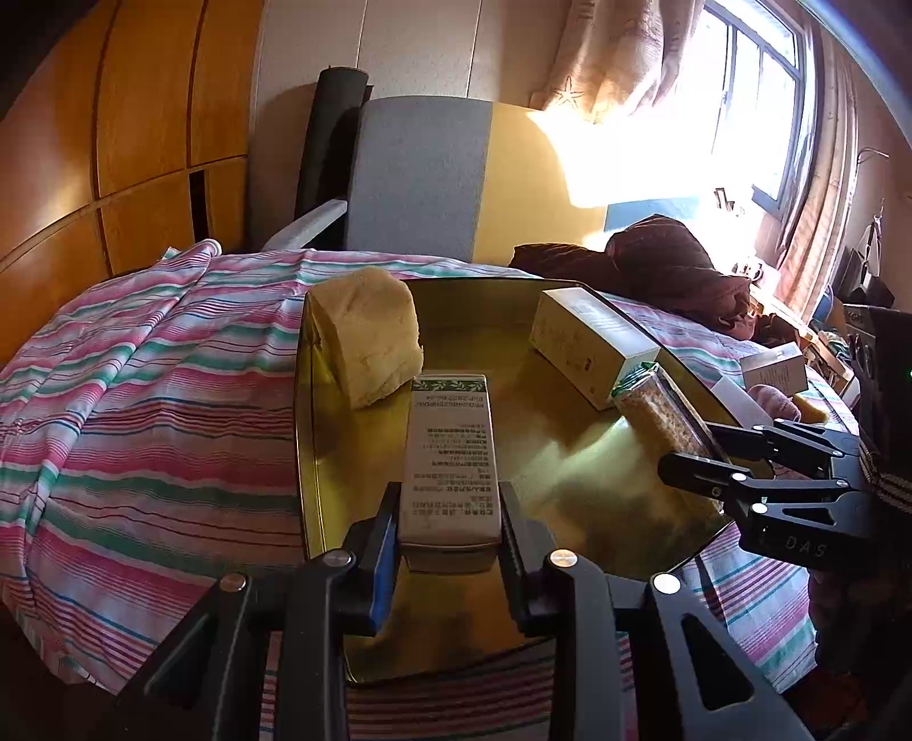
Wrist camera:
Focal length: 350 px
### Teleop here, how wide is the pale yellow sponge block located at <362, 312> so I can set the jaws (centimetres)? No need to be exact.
6 centimetres

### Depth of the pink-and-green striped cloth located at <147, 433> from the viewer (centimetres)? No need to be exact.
19 centimetres

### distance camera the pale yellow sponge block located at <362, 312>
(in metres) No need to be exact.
0.20 metres

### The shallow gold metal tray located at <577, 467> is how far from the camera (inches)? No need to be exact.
8 inches

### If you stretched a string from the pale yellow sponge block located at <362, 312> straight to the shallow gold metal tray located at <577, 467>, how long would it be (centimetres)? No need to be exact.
16 centimetres

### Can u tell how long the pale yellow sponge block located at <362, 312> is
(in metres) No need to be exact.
0.08 metres

